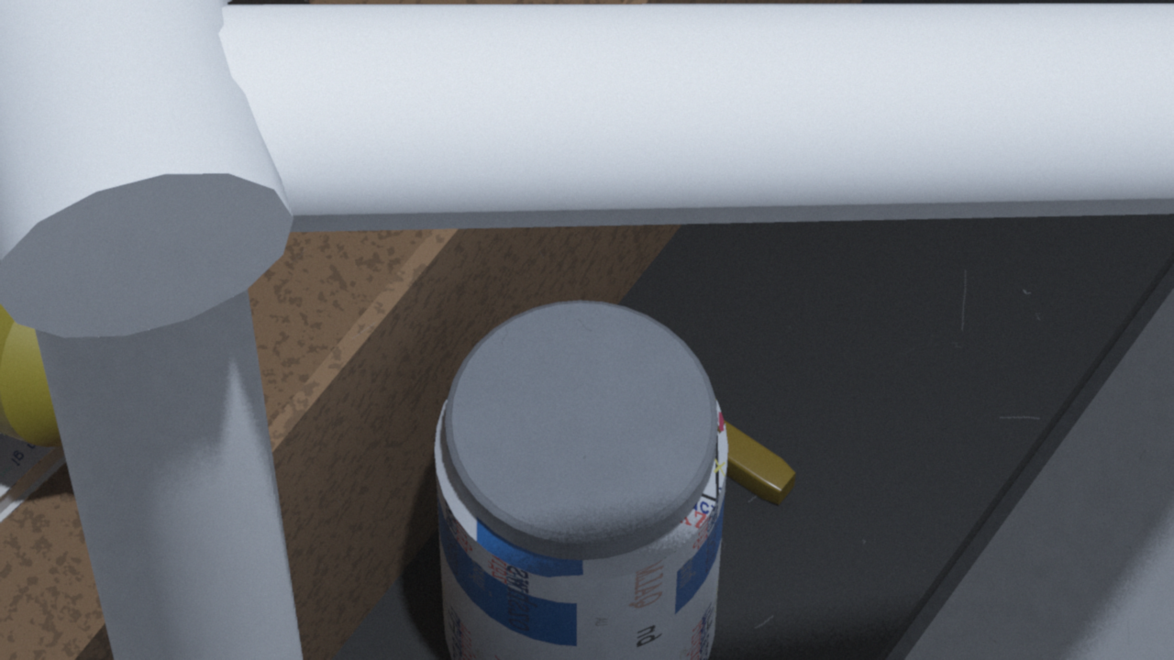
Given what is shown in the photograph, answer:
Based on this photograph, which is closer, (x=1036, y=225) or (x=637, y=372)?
(x=637, y=372)

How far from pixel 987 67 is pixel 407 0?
1.986 ft

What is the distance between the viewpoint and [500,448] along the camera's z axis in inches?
50.91

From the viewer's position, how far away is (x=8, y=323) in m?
1.360

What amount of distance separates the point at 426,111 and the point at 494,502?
39.9 centimetres

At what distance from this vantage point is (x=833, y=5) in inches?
37.55

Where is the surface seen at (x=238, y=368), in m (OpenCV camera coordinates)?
(-0.075, 0.008, 0.968)

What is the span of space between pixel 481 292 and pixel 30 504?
18.5cm

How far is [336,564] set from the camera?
136.9 cm

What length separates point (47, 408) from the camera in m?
1.363

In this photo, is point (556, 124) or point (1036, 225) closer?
point (556, 124)

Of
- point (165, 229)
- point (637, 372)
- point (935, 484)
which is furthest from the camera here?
point (935, 484)

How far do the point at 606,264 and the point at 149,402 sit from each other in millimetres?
500

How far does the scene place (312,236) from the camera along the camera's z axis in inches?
58.53

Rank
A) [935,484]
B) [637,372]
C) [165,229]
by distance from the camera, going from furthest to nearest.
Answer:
[935,484] > [637,372] > [165,229]

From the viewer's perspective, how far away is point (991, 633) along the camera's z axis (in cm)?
223.6

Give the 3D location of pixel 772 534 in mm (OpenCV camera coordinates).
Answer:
(59, 65, 1440)

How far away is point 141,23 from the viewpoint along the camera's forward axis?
87.4 centimetres

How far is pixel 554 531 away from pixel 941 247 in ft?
0.845

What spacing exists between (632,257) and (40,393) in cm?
21.1

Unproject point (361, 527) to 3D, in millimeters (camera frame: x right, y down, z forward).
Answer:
(-68, 60, 1371)

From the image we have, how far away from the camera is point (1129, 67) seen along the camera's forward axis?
3.139 ft
